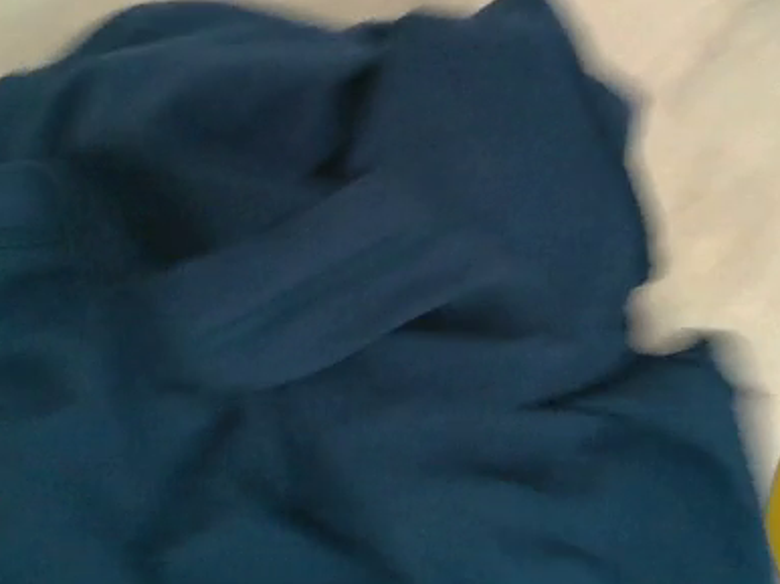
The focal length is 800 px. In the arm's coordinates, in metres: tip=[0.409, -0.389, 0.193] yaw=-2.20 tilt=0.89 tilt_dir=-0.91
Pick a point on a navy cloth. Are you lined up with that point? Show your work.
Navy cloth: pixel (257, 300)
Going straight down, the gripper lands at: (218, 506)
Offset right in the image ~ 0.001 m
Offset up in the image ~ 0.044 m
Image right, in the arm's axes = (cos(yaw), sin(yaw)) = (cos(-2.20), sin(-2.20)) = (-0.589, -0.808)
Image up, in the arm's axes = (-sin(yaw), cos(yaw)) = (0.808, -0.589)
Move = offset right * image right + offset up * image up = 0.001 * (-0.589, -0.808) + 0.044 * (0.808, -0.589) = (0.035, -0.027) m
Target = tip + move = (0.409, -0.389) + (0.035, -0.027) = (0.444, -0.416) m
Distance to move = sqrt(0.035**2 + (-0.027)**2) = 0.044 m
Lined up (within 0.02 m)? 0.044 >= 0.02, so no
